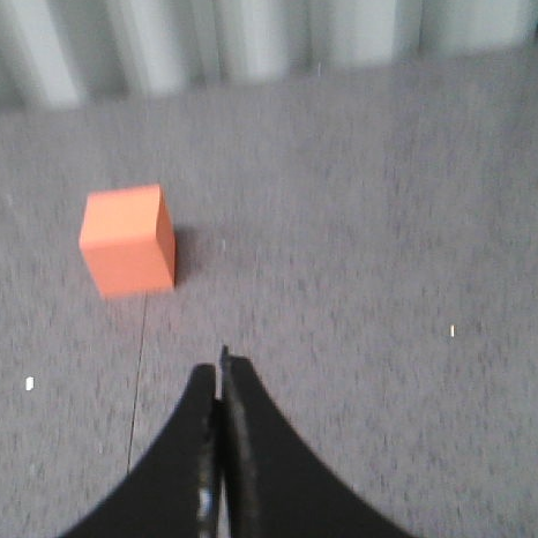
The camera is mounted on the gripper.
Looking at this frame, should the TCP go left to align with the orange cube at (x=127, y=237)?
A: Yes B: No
A

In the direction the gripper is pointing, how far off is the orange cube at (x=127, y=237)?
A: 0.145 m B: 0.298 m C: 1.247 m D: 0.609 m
B

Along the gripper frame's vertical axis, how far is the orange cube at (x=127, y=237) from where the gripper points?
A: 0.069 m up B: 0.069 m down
B

